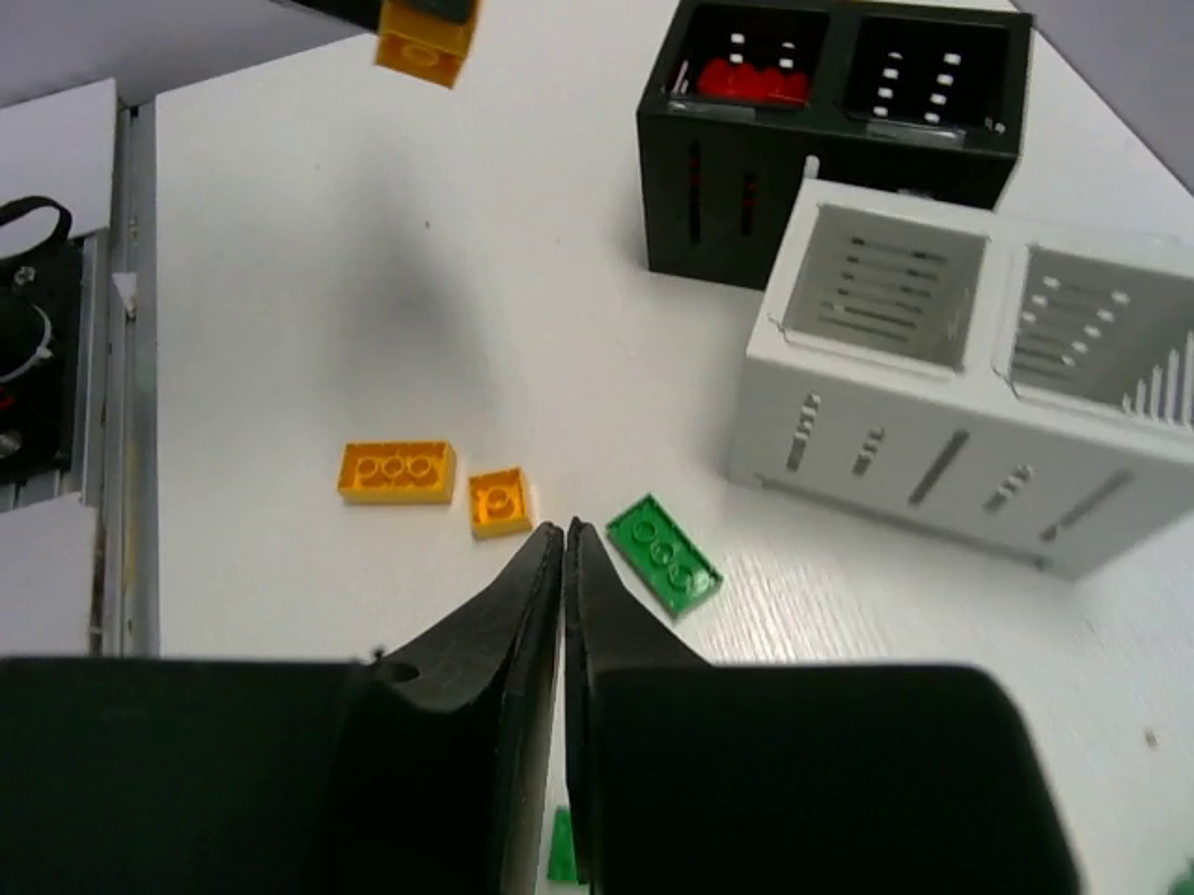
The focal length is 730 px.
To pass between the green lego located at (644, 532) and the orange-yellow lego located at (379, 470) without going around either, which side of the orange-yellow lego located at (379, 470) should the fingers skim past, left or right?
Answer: right
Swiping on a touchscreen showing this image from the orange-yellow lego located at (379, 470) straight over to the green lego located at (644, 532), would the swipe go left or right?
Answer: right
